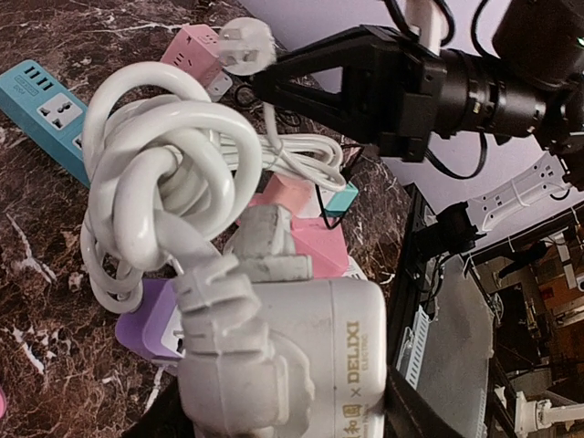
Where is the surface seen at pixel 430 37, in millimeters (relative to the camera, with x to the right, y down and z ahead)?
(81, -101, 141)

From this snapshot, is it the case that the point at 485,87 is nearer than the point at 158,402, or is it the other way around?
the point at 158,402

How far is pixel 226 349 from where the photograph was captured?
0.052 m

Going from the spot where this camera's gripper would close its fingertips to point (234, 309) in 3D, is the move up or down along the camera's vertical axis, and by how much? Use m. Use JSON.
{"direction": "up", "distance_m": 0.038}

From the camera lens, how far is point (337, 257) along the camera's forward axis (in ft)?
1.060

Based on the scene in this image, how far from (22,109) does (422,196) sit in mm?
817

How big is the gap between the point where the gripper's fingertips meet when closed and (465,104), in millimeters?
183

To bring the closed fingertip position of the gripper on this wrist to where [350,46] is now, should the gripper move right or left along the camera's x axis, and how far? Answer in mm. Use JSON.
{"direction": "right", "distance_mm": 34}

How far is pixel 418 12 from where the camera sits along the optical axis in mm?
140

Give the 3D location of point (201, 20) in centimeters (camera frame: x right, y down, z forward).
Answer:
(-14.7, -35.4, 46.5)

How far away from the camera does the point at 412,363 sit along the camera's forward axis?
44.7 cm

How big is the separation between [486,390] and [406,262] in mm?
487

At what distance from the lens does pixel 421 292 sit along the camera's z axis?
550mm

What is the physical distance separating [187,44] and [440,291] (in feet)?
2.140

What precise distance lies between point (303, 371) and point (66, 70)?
376 millimetres

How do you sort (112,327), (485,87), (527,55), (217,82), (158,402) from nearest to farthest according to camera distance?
(158,402) → (527,55) → (485,87) → (112,327) → (217,82)

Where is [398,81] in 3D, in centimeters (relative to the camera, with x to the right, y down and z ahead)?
(6.3, -7.7, 15.4)

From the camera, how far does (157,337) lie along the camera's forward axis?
166 millimetres

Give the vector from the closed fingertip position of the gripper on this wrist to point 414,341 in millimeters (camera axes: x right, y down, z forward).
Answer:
(218, 151, 380)

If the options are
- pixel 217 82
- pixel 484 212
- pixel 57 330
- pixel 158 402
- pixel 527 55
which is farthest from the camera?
pixel 484 212

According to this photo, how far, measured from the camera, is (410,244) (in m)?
0.586

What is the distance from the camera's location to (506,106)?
0.527ft

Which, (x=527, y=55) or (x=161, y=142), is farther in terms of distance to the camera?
(x=527, y=55)

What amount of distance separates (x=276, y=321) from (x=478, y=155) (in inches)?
30.21

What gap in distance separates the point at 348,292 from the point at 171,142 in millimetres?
60

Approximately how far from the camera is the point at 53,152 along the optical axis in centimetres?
22.1

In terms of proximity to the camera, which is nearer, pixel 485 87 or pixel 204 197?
pixel 204 197
